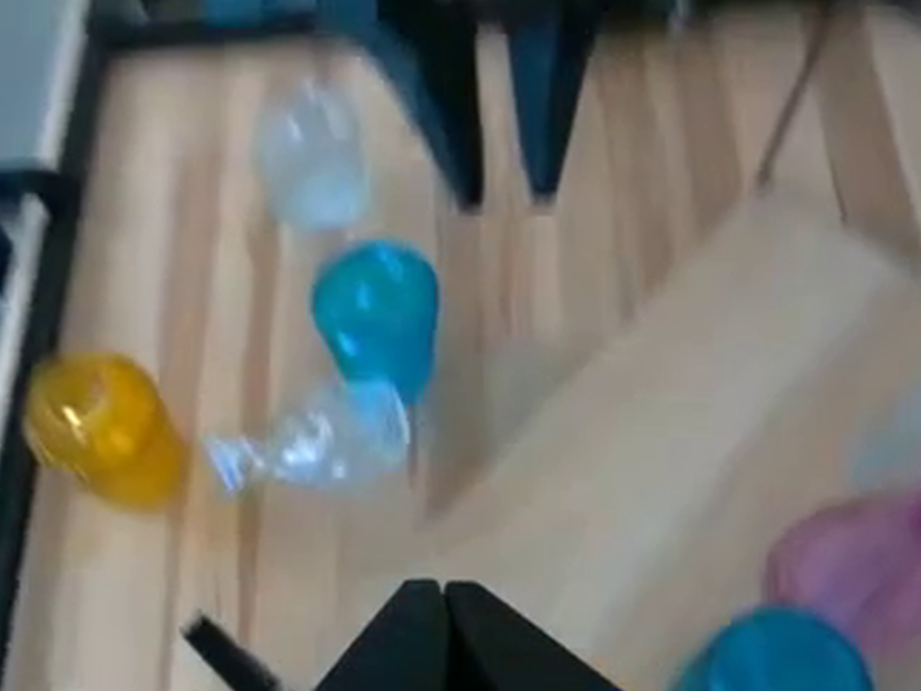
Input: Cropping steadily from the left border, which object starts losing pixels first: the yellow vase located at column 98, row 427 or the ribbed pink vase located at column 862, row 564?
A. the ribbed pink vase
B. the yellow vase
Output: B
Input: In normalised coordinates running from -1 at the left edge to +1 at the right edge, is the ribbed pink vase located at column 862, row 564's horizontal coordinate negative or positive?
A. negative
B. positive
Output: B
Input: To centre the yellow vase located at column 98, row 427 in the photo, should the yellow vase located at column 98, row 427 be slid left or right, as seen from the camera?
A. right
B. left
Output: A
